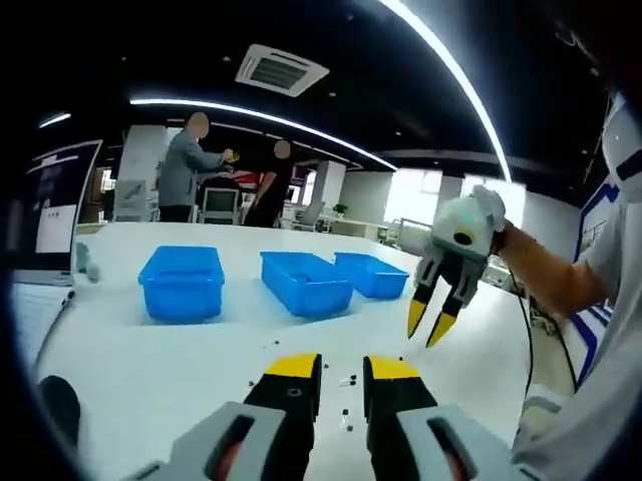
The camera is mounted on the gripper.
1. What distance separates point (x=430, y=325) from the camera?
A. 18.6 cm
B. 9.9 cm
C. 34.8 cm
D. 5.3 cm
C
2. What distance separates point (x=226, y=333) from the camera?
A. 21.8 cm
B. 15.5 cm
A
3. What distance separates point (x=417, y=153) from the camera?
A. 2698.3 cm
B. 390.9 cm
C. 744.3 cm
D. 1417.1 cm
B
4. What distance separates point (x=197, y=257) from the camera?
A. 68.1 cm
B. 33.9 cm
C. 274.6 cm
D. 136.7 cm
B
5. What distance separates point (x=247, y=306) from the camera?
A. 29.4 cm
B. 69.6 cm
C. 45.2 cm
A
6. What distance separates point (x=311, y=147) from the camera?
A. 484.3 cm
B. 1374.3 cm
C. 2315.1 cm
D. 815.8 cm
A
